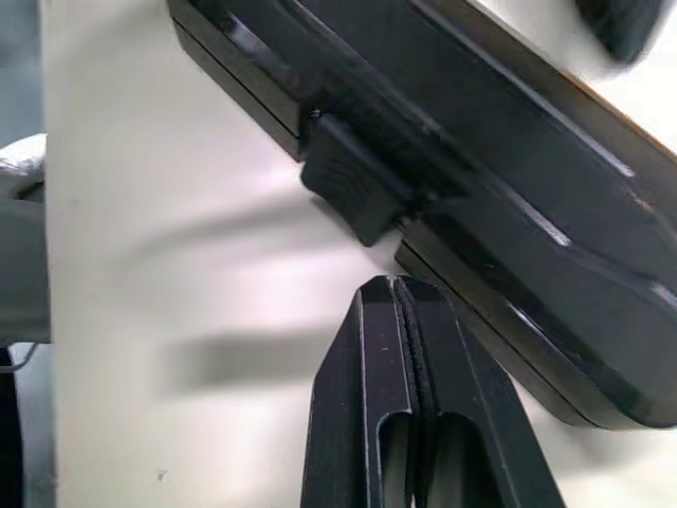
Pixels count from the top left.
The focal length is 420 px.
(1) Report the depth value at pixel (422,19). In mm, please. No need to be exact.
Solution: 96 mm
(2) Report the depth value at pixel (438,484). In mm, please. No need to be exact.
Solution: 61 mm
(3) Report the depth value at pixel (262,307). In mm, please. No need to be exact.
Solution: 121 mm
(4) Report the depth value at pixel (217,266). In mm, please. No need to be exact.
Solution: 125 mm
(5) Report the depth value at pixel (376,290). In mm, please. No need to be exact.
Solution: 81 mm
